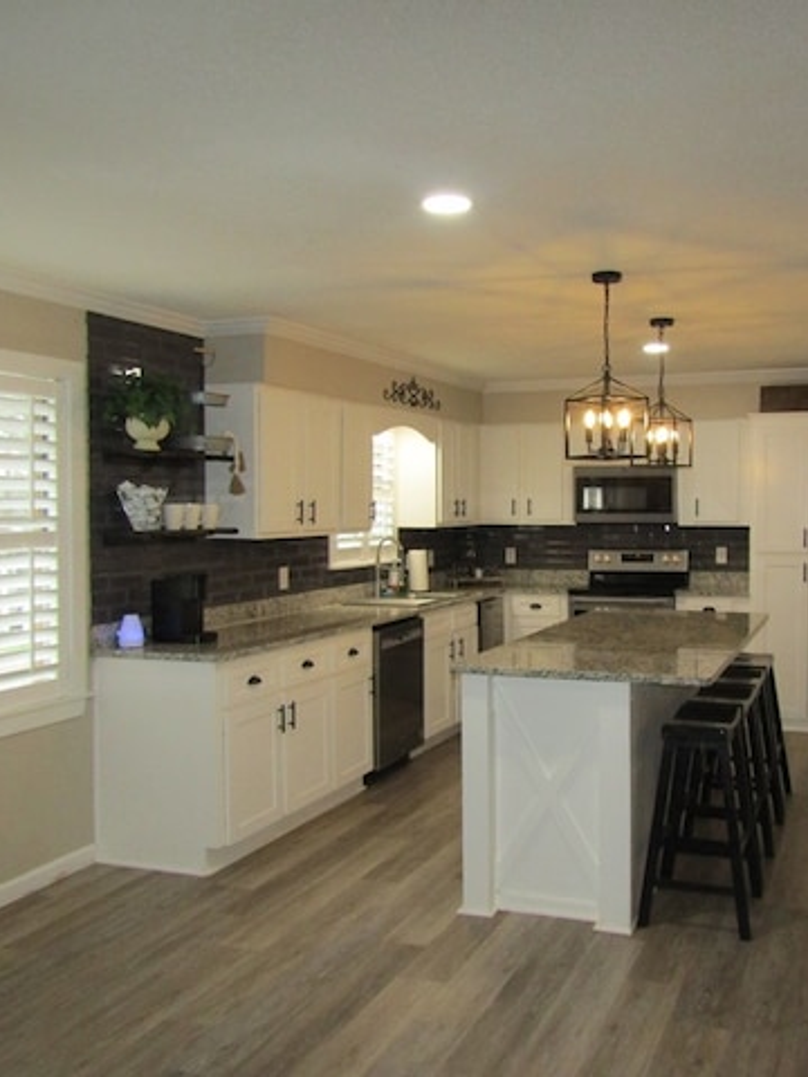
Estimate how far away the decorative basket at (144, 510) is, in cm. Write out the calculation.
Edges: (141, 483), (141, 532)
True span ≈ 21.5 cm
Span in pixels = 532 - 483 = 49 px
Focal length ≈ 980 px
Distance = focal length · true span / span in pixels = 980 · 21.5 / 49 = 430.0 cm
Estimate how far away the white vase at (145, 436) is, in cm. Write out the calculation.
Edges: (124, 426), (171, 426)
True span ≈ 20.9 cm
Span in pixels = 171 - 124 = 47 px
Distance = focal length · true span / span in pixels = 980 · 20.9 / 47 = 435.8 cm
